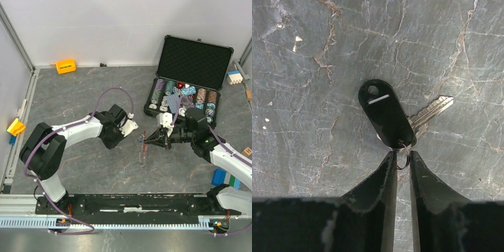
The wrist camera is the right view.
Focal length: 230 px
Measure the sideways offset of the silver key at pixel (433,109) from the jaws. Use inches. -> 0.7 inches right.
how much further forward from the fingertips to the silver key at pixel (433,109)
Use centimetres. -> 1.4 centimetres along the approach axis.
